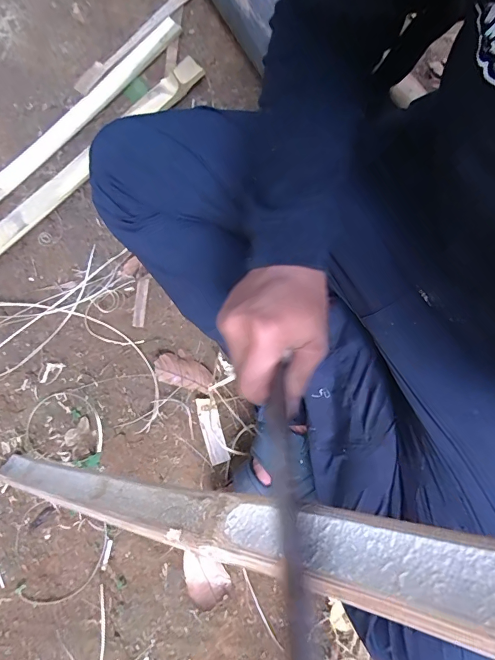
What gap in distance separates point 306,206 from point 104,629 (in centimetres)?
63.6

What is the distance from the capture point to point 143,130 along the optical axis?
458 millimetres

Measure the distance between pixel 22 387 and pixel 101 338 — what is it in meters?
0.138

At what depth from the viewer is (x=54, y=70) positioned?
2.377 ft

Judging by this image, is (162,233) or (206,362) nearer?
(162,233)

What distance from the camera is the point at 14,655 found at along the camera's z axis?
56.8cm

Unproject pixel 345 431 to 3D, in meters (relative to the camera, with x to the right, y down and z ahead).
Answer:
(0.107, 0.111, 0.452)

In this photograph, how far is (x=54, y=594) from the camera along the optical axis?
58.6 centimetres

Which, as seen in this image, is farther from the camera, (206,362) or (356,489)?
(206,362)

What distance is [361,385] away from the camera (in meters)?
0.467

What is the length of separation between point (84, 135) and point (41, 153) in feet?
0.258

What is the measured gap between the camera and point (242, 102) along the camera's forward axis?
0.706m

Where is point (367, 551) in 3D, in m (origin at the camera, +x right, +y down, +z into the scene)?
(0.055, 0.102, 0.191)

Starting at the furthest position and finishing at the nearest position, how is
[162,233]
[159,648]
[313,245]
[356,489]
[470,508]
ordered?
[159,648], [162,233], [356,489], [470,508], [313,245]

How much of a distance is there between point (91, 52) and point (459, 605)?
0.900 m

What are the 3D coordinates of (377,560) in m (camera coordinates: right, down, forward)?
(0.058, 0.103, 0.186)

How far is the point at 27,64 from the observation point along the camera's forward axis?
2.373 ft

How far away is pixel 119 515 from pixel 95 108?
666mm

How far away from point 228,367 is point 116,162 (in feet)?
1.076

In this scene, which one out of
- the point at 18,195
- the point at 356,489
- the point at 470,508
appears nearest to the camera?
the point at 470,508

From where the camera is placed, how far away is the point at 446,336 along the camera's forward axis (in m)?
0.425

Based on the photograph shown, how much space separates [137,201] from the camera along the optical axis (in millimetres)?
455
